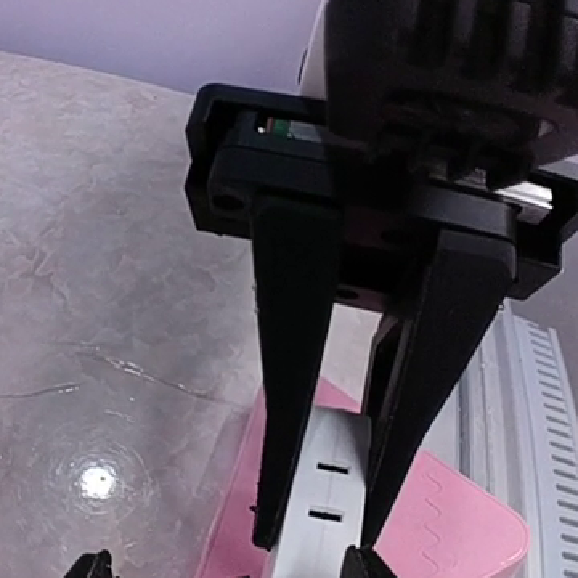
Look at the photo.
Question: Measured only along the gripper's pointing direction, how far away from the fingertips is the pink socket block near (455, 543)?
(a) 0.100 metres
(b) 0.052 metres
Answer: b

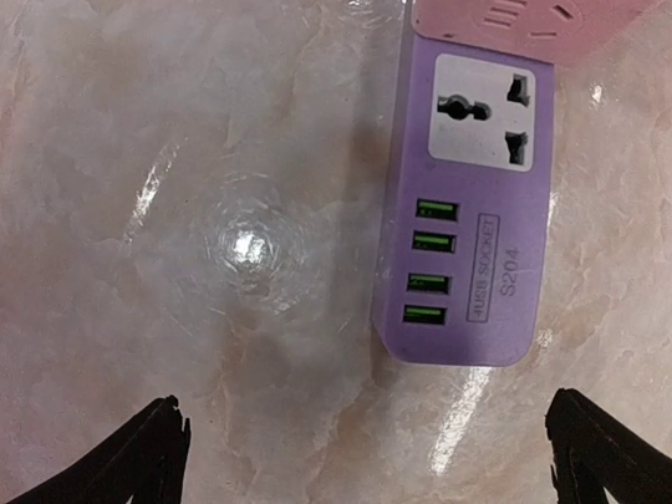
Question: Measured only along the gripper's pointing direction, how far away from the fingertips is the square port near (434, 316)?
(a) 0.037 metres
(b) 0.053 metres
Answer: a

